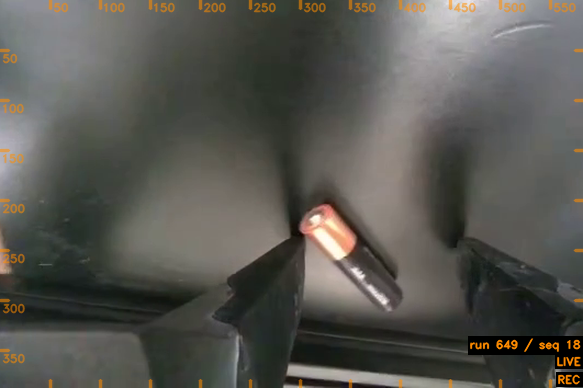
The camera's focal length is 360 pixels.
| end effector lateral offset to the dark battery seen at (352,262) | left 0.3 inches |
